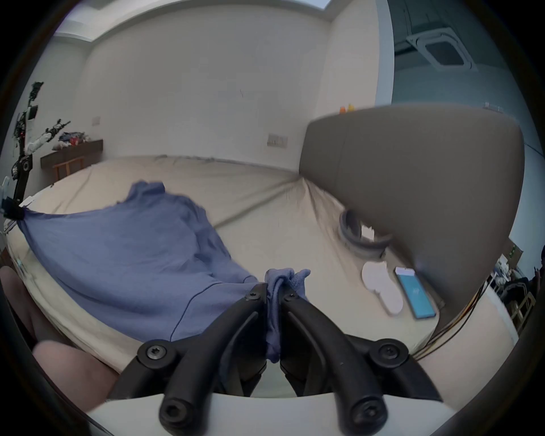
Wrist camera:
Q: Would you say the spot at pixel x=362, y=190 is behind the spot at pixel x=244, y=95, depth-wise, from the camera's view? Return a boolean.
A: false
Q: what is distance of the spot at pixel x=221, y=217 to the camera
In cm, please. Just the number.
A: 43.7
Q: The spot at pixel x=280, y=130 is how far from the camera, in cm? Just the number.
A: 127.9
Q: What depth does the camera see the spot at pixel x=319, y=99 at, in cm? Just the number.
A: 115.3
